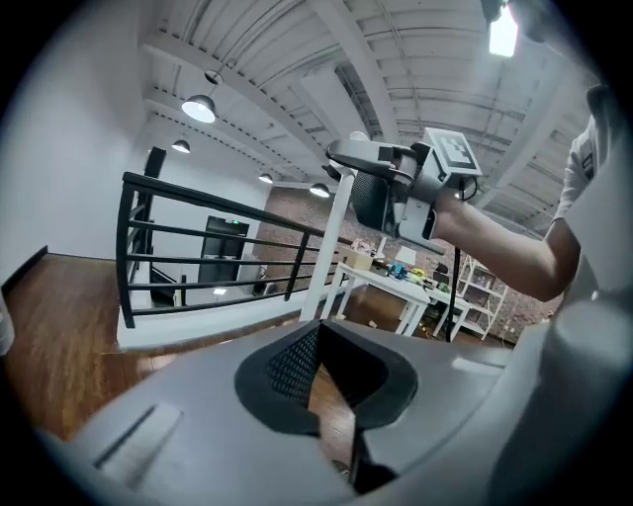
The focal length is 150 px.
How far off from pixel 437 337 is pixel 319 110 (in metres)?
3.903

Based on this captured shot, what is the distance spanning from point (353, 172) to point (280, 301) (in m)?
1.598

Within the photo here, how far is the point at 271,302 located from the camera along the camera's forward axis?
1.483 metres

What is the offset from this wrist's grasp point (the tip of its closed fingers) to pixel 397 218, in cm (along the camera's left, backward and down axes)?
(-8.6, -5.2, -8.8)

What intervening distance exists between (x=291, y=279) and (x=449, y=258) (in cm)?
382.0

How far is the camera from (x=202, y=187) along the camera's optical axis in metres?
4.286

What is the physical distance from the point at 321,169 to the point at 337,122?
9.891 feet

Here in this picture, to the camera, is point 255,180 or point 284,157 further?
point 255,180

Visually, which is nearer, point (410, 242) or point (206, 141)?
point (410, 242)

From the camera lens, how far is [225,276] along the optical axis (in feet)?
20.978

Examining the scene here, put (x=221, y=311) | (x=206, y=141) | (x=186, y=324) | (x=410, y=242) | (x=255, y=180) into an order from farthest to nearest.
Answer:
(x=255, y=180) → (x=206, y=141) → (x=221, y=311) → (x=186, y=324) → (x=410, y=242)

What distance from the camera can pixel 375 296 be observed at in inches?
121.05

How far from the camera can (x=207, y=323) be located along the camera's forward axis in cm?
90.9

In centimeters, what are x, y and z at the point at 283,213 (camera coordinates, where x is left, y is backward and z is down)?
(143.0, -620.1, -148.0)

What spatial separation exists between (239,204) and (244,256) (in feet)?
22.252

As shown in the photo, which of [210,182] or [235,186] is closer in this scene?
[210,182]

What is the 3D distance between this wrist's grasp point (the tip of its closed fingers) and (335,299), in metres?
2.411

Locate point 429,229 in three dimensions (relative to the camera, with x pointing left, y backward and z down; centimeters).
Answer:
(-13.4, -15.3, -2.2)

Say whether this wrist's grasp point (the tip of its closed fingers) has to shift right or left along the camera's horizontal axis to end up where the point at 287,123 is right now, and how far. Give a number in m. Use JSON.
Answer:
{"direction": "left", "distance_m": 0.594}

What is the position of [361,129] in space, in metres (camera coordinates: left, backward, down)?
(-0.693, -1.918, -1.851)

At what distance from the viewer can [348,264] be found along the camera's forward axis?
1307mm

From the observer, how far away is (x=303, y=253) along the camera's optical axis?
1.584 metres

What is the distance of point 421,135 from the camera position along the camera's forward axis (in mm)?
1793

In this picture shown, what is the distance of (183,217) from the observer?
4.134 m

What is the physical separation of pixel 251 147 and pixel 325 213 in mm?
3178

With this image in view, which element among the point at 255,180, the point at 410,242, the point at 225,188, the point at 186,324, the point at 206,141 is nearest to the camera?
the point at 410,242

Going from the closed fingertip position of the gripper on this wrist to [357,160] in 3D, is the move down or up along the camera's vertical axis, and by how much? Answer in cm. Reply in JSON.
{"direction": "up", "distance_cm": 15.7}
